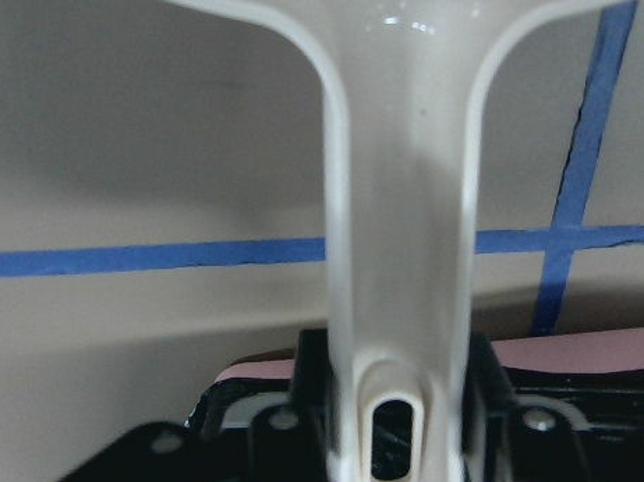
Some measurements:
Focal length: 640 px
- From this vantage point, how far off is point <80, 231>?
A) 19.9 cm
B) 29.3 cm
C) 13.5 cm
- A
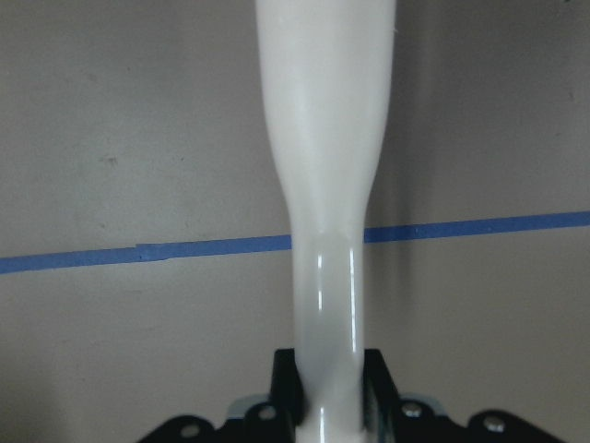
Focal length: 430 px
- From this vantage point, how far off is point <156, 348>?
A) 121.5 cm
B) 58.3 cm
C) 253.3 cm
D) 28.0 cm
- D
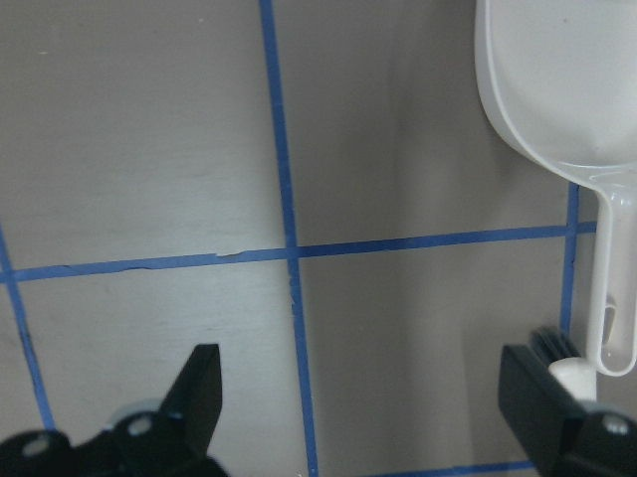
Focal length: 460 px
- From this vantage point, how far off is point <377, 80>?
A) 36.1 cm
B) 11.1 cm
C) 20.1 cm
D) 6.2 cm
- A
